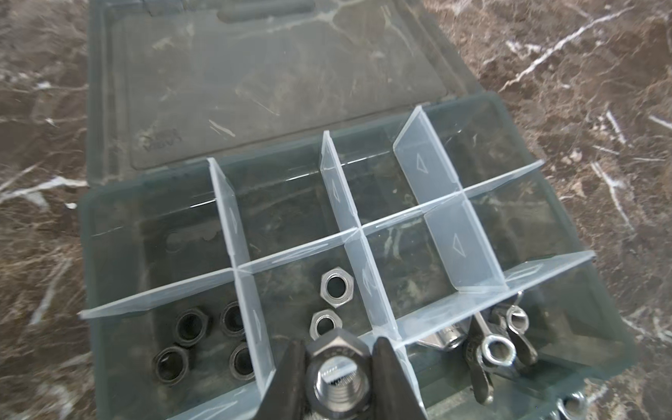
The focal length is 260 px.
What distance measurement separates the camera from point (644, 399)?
20.4 cm

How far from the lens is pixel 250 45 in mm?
249

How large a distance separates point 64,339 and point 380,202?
0.771ft

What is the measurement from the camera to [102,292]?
142 millimetres

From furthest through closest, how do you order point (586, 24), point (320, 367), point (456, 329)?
1. point (586, 24)
2. point (456, 329)
3. point (320, 367)

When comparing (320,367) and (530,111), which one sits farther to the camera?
(530,111)

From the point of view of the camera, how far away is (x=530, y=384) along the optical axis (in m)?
0.166

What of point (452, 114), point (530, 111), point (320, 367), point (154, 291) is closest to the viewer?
point (320, 367)

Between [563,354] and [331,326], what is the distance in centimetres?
17.2

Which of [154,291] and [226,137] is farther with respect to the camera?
[226,137]

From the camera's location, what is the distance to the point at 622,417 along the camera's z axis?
0.199 m

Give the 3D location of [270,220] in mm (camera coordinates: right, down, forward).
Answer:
(-51, 7, 204)

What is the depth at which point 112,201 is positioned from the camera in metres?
0.161

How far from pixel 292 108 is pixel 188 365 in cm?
19.8

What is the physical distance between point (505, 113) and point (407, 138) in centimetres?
8.0

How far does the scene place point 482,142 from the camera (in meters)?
0.227

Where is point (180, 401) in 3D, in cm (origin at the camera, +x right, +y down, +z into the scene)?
(-9.8, 11.3, 16.6)

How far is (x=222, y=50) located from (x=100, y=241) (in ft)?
0.609

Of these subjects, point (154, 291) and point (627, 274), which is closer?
point (154, 291)

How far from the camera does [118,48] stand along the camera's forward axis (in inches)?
9.06

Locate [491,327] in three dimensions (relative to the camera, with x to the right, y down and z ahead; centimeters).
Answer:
(10.8, 7.6, 17.9)

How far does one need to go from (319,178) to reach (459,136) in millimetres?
140

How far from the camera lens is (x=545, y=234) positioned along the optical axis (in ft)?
0.644
